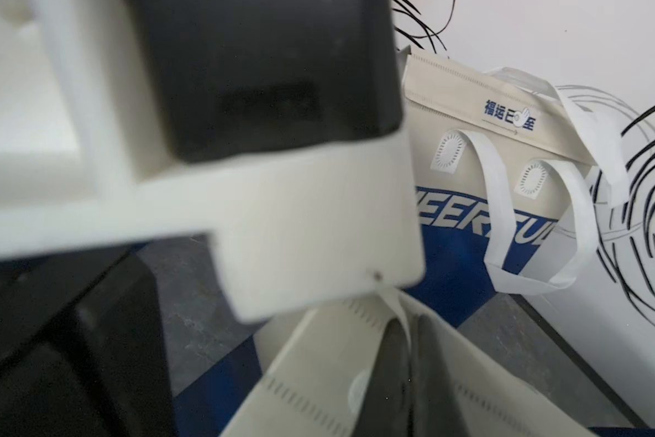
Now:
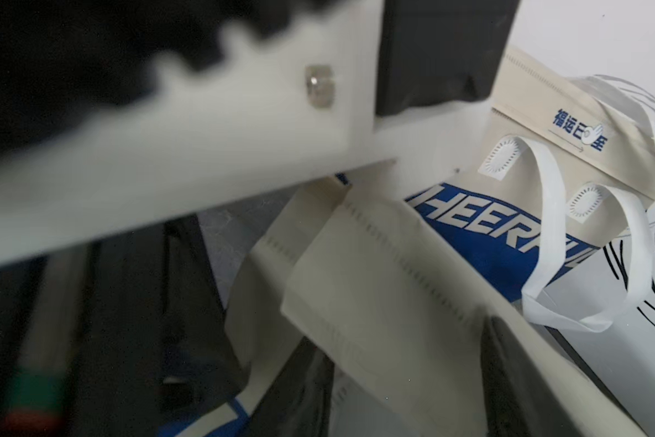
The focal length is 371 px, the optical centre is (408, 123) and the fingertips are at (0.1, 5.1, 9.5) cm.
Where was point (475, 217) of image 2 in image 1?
[439, 212]
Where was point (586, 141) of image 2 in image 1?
[517, 124]
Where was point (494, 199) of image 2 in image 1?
[453, 192]
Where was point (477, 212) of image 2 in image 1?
[440, 207]
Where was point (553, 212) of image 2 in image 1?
[497, 190]
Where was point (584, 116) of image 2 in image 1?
[511, 103]
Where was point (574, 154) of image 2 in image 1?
[510, 137]
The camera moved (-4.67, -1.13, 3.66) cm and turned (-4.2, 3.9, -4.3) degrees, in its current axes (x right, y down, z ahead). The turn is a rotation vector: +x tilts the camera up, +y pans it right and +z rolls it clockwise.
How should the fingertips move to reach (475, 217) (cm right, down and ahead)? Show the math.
Match in image 1: (439, 212)
Lens distortion: small
With the camera's turn undone = (439, 212) rotated by (4.2, -3.9, 4.3) degrees = (408, 185)
Shift in x = 408 − 475 = -67 px
Pixels from centre = 408 − 408 = 0 px
Depth = (focal length × move right − pixels from centre × move ahead) / shift = (371 × (-4.67) − 0 × 3.66) / (-67) = (-1732.57 − 0) / (-67) = -1732.57 / (-67) = 25.9 cm
Right of the camera ≈ 4.6 cm
Down from the camera ≈ 6.1 cm
From the fingertips = (right, down, depth) − fingertips = (4.6, 6.1, 25.9) − (0.1, 5.1, 9.5) = (4.5, 1.0, 16.4) cm
Is that point where the fingertips would close? no
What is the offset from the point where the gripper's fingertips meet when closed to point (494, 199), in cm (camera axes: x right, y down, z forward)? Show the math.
Match in image 1: (453, 192)
Lens distortion: small
With the camera's turn undone = (453, 192) rotated by (4.2, -3.9, 4.3) degrees = (423, 166)
Shift in x = 423 − 494 = -71 px
Pixels from centre = 423 − 408 = 15 px
Depth = (focal length × move right − pixels from centre × move ahead) / shift = (371 × (-4.67) − 15 × 3.66) / (-71) = (-1732.57 − 54.9) / (-71) = -1787.47 / (-71) = 25.2 cm
Right of the camera ≈ 5.9 cm
Down from the camera ≈ 4.8 cm
From the fingertips = (right, down, depth) − fingertips = (5.9, 4.8, 25.2) − (0.1, 5.1, 9.5) = (5.8, -0.3, 15.7) cm
Is that point where the fingertips would close? no
